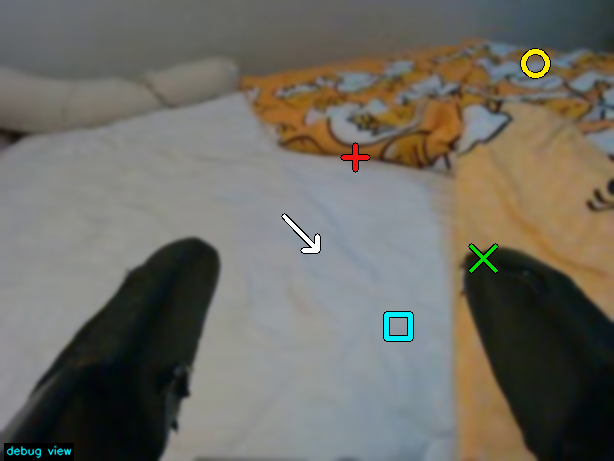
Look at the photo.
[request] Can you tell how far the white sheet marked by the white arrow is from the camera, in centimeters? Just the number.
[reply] 49.3
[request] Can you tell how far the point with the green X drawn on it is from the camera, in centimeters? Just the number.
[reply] 9.6
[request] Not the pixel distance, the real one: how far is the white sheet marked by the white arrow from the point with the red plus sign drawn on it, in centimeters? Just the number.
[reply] 26.2
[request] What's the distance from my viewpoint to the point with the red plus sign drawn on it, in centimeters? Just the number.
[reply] 69.3
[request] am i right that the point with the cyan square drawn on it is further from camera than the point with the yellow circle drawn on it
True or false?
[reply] False
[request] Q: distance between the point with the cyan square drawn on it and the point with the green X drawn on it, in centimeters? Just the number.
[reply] 29.7
